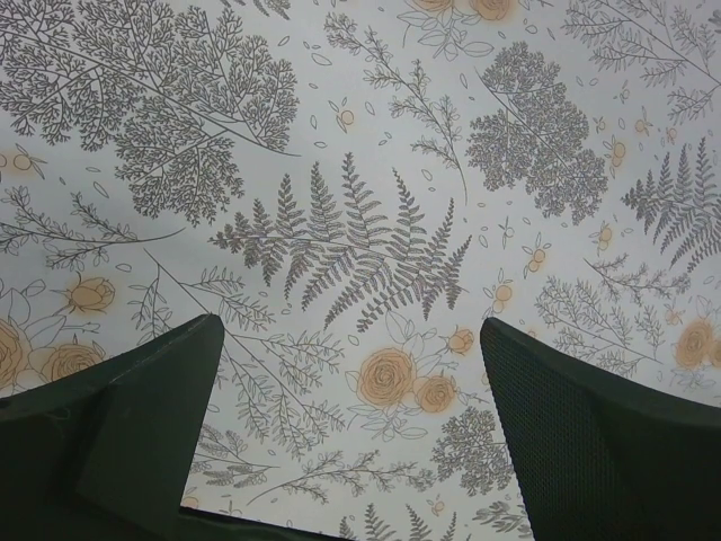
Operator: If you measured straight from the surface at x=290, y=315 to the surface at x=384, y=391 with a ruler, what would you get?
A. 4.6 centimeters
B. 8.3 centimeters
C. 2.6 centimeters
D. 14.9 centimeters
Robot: B
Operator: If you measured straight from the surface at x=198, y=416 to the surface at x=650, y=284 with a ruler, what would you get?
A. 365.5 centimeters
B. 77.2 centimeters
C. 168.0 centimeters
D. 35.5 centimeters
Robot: D
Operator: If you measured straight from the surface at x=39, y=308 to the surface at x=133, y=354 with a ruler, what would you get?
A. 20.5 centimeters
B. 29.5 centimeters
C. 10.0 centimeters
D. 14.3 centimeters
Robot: D
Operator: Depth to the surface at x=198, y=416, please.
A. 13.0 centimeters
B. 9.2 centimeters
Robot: A
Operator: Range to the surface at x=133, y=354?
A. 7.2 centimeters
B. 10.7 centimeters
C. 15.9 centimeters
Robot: B
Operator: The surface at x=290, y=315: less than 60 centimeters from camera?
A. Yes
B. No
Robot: A
